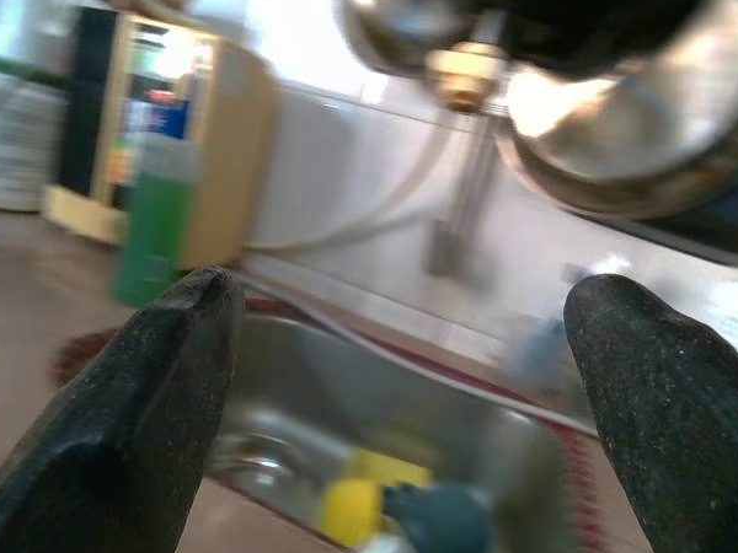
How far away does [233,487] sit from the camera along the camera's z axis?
0.287 m

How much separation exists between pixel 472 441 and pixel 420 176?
32.9 centimetres

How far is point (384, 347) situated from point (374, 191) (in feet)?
0.688

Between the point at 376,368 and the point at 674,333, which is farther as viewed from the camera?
the point at 376,368

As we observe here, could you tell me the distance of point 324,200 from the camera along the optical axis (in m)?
0.685

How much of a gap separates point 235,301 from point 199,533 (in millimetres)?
205

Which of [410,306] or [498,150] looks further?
[410,306]

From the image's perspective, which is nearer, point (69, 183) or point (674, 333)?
point (674, 333)

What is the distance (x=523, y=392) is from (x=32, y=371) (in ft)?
1.537

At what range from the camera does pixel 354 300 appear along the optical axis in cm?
68.6

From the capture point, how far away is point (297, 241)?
70.3 cm

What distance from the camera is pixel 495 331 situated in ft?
2.069

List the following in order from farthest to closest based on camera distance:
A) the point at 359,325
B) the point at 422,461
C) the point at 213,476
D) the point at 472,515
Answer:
the point at 359,325
the point at 422,461
the point at 472,515
the point at 213,476

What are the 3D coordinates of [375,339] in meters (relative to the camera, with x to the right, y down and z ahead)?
(0.008, 0.077, 0.606)

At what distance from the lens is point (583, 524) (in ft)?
1.166

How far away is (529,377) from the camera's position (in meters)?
0.559

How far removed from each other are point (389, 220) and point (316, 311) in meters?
0.155

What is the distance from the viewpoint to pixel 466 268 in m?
0.634

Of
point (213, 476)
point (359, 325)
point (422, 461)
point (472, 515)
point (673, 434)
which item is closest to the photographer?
point (673, 434)

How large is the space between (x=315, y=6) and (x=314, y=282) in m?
0.380

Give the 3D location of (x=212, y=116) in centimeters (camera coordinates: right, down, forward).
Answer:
(-17.3, -17.7, 53.8)

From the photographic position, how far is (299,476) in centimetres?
55.9

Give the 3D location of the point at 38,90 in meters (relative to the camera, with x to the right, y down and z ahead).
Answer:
(-0.440, -0.248, 0.642)
